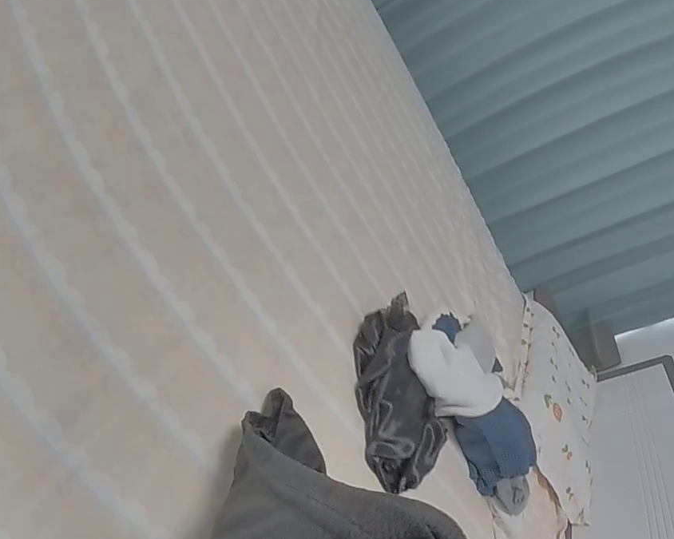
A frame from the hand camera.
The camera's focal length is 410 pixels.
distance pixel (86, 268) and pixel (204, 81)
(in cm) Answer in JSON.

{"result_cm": 30.5}

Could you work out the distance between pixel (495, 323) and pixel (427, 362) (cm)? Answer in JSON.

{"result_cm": 55.9}

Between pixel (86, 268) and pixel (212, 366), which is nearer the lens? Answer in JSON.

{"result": "pixel (86, 268)"}

